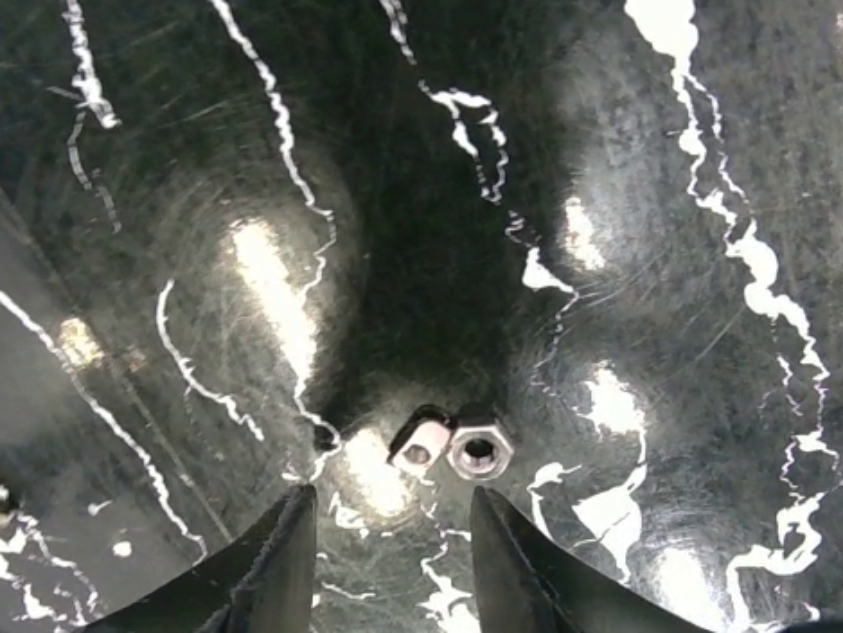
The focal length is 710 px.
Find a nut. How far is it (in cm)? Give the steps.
Location: (479, 446)
Edge pixels: (450, 451), (514, 451)
Apparent size = 514 − 450 = 64 px
Actual size ≈ 1.4 cm
Depth = focal length × actual size ÷ apparent size = 710 × 1.4 ÷ 64 = 15.5 cm
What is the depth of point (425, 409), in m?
0.15
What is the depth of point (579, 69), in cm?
12.0
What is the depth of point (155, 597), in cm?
9.1
